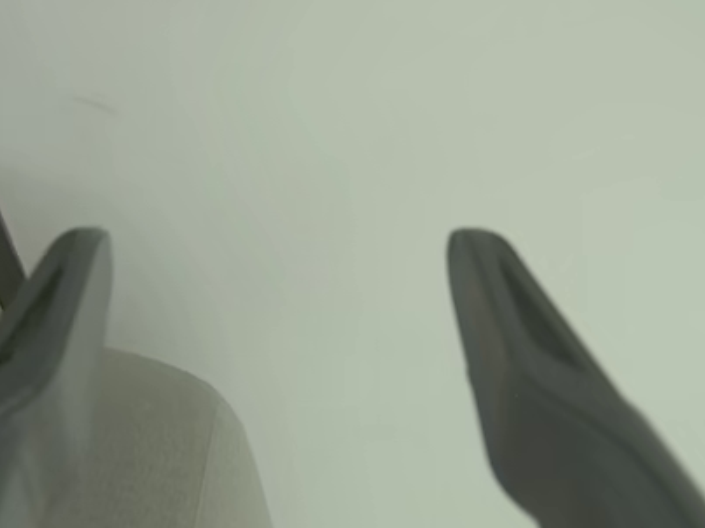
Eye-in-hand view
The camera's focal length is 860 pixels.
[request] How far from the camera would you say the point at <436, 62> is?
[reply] 807 millimeters
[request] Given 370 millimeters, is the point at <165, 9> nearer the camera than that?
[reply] No
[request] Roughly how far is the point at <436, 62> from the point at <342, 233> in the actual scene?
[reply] 228 millimeters
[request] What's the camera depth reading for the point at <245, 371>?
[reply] 1086 millimeters
